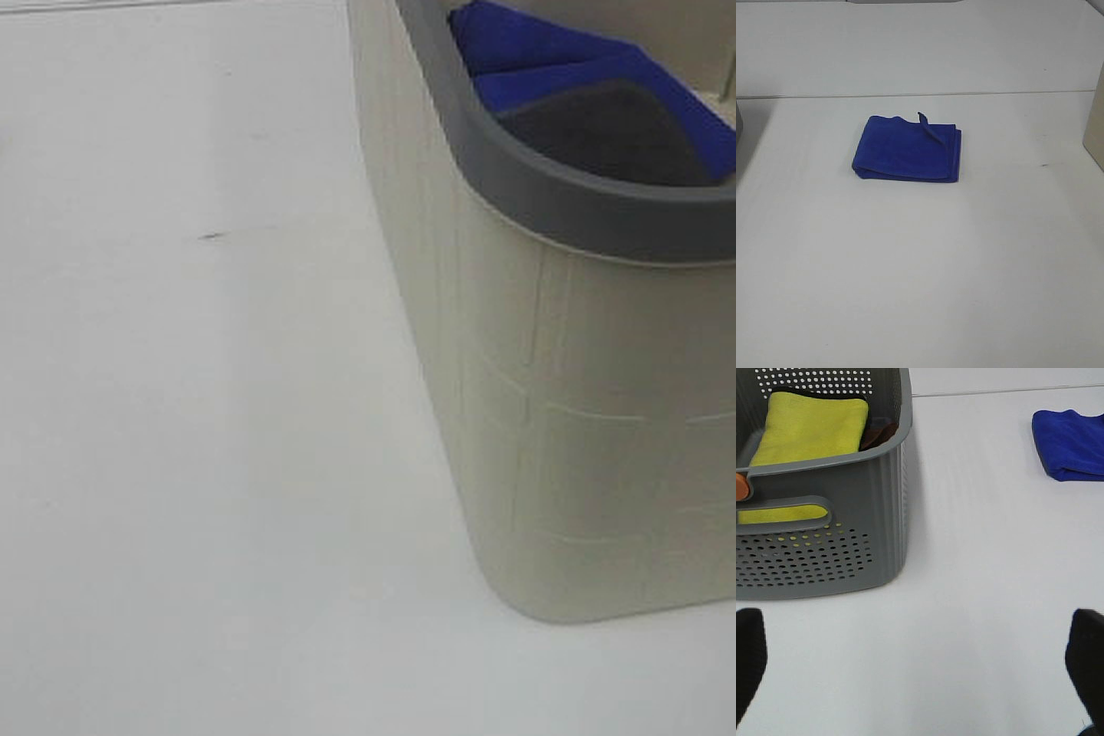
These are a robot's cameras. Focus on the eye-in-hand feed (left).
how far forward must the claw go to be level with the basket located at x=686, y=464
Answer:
Approx. 188 millimetres.
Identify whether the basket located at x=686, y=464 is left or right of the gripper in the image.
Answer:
Right!
